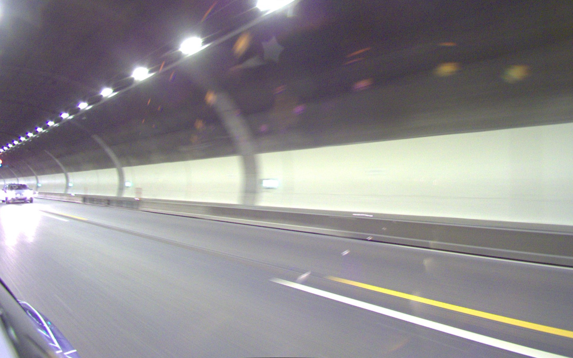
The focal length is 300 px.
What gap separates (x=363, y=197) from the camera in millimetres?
13075

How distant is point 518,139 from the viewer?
31.4 ft

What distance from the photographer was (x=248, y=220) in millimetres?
10068

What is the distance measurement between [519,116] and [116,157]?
104 ft

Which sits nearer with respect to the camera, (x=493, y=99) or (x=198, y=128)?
(x=493, y=99)

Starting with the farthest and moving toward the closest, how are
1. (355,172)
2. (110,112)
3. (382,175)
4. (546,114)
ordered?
(110,112), (355,172), (382,175), (546,114)

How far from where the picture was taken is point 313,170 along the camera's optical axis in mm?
15001

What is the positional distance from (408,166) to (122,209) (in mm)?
14685

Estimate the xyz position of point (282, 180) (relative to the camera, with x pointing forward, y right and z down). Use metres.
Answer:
(16.37, 0.04, 0.12)

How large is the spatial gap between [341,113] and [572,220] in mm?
8317

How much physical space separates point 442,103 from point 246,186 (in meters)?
11.4

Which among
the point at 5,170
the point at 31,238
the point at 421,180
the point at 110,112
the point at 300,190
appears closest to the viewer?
the point at 31,238

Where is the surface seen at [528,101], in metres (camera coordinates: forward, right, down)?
(9.11, 7.55, -2.27)

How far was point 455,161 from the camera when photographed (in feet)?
35.5

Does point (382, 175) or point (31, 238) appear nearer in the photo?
point (31, 238)

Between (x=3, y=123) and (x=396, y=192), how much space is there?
41261 mm

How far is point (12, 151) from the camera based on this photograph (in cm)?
5094

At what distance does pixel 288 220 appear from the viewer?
28.9ft

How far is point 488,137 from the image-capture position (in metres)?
10.0

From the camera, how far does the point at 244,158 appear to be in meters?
18.2

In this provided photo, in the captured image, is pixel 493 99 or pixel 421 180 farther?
pixel 421 180

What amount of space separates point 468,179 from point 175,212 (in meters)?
11.8

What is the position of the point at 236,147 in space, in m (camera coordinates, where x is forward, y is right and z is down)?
(18.24, -2.81, -1.83)
